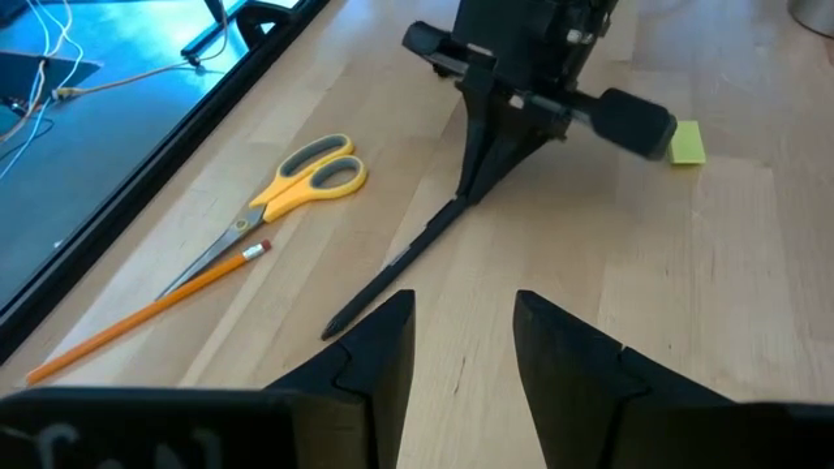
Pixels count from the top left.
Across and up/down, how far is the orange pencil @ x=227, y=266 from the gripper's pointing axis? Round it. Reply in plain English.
The gripper should go 15 centimeters to the left and 7 centimeters down.
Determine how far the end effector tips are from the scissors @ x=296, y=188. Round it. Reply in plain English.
About 26 centimeters from the scissors @ x=296, y=188.
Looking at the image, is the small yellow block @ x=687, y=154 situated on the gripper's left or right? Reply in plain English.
Right.
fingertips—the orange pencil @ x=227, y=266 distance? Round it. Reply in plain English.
Close to 25 centimeters.
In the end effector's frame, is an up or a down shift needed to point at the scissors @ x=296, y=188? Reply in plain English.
In the gripper's own frame, pointing straight at the scissors @ x=296, y=188 requires the gripper to move down.
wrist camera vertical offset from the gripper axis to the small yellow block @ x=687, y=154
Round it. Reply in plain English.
A correction of 1 centimeter up.
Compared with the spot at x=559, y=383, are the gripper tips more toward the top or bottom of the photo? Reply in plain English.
The gripper tips are nearer the top of the photo than the spot at x=559, y=383.
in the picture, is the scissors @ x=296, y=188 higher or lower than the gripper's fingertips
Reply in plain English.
In the picture, the scissors @ x=296, y=188 appears higher than the gripper's fingertips.
